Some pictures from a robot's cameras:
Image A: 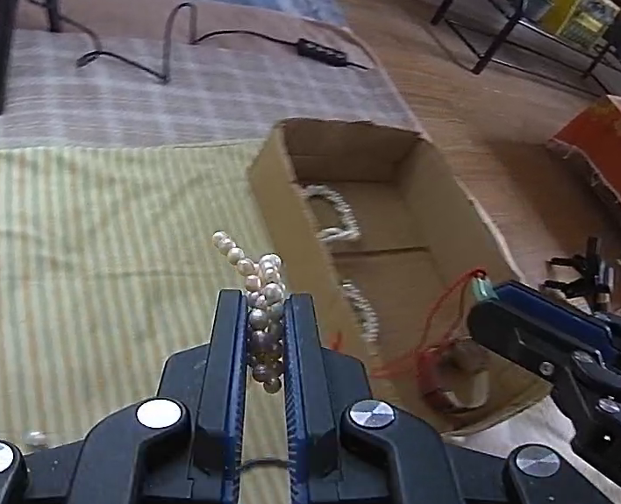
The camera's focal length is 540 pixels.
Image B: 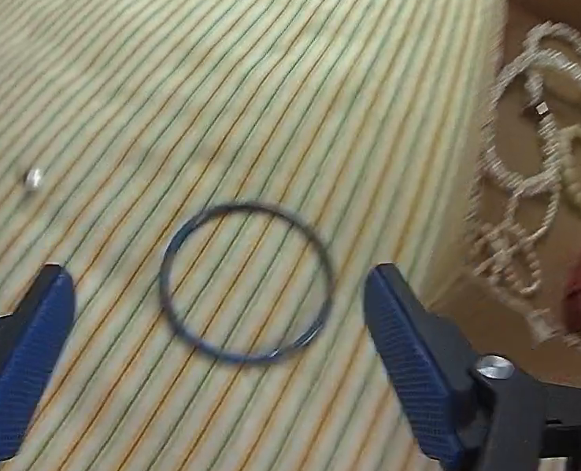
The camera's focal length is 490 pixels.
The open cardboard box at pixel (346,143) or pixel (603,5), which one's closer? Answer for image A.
Closer: the open cardboard box at pixel (346,143)
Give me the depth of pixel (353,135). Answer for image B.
About 224 millimetres.
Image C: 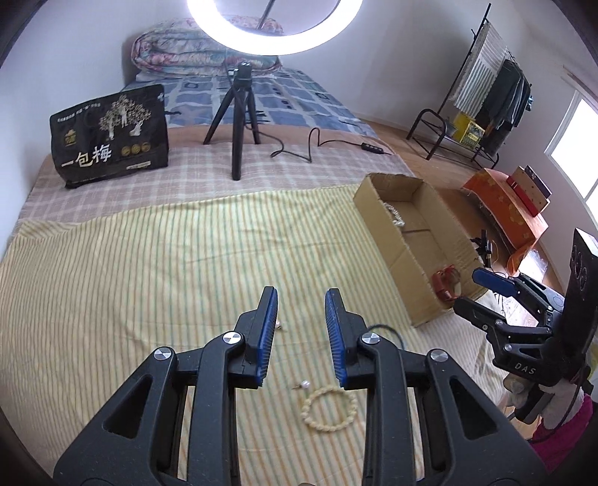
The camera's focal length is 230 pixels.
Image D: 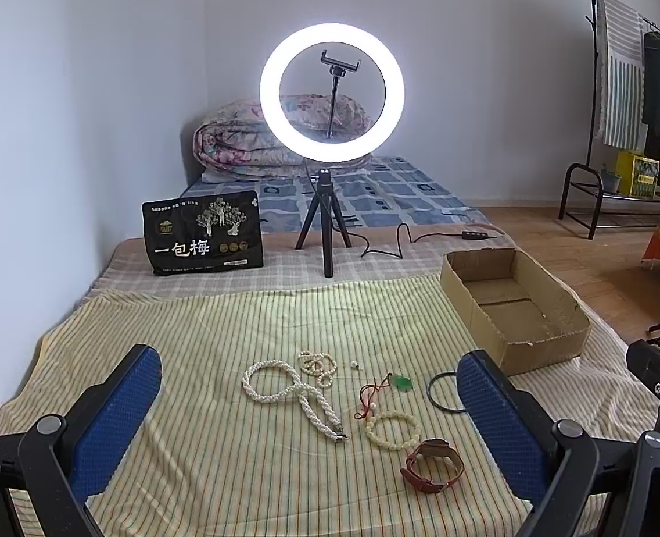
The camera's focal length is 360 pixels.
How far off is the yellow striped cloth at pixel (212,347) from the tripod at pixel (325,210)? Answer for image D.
Roughly 332 millimetres.
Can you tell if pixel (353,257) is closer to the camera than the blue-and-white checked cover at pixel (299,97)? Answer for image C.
Yes.
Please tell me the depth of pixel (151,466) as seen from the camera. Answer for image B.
Roughly 156 millimetres from the viewpoint.
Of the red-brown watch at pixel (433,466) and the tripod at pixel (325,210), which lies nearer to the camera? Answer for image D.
The red-brown watch, I think.
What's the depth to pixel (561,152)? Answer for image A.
Somewhere near 1642 millimetres.
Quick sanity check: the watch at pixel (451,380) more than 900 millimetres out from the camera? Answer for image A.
No.
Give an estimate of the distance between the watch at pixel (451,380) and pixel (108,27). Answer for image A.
Estimated: 437 millimetres.
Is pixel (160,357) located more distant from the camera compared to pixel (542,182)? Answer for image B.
No.
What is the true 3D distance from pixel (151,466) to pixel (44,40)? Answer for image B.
I'd say 230 millimetres.
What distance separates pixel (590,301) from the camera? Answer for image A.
Around 1151 millimetres.
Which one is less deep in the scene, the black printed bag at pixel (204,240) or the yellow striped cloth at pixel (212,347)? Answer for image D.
the yellow striped cloth
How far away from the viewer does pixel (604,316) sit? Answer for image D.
1018 millimetres.
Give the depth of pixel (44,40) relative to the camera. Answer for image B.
235 millimetres from the camera.
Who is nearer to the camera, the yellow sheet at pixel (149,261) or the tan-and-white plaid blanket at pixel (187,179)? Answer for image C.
The yellow sheet is nearer the lens.
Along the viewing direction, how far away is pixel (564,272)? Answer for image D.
Maybe 1312 millimetres.
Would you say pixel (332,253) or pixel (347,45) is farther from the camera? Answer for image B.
Pixel (347,45), by depth.
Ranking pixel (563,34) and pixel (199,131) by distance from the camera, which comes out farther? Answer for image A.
The more distant is pixel (563,34).
